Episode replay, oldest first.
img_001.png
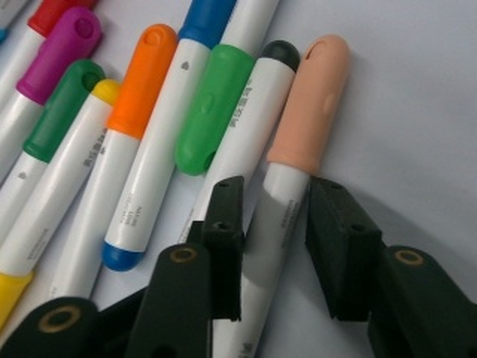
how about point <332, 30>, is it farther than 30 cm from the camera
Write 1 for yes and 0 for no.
0
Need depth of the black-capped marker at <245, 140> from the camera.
11.3 cm.
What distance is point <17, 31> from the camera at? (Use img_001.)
17.5 cm.
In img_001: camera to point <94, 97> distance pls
13.4 cm.
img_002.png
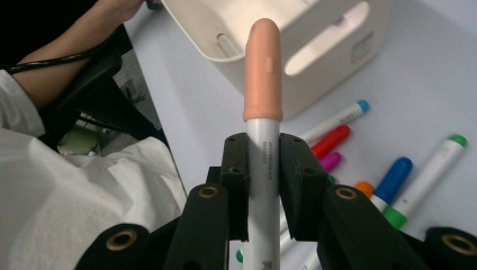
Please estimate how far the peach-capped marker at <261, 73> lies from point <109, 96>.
51.9 cm.
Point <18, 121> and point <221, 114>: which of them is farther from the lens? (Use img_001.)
Point <18, 121>.
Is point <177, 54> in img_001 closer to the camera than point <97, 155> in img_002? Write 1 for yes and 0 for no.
1
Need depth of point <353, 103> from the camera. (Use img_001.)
11.2 cm.
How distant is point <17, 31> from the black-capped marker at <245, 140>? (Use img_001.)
15.1 cm.
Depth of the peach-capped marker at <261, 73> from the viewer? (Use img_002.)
10.9 cm.
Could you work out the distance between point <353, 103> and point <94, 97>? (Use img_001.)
10.2 cm.
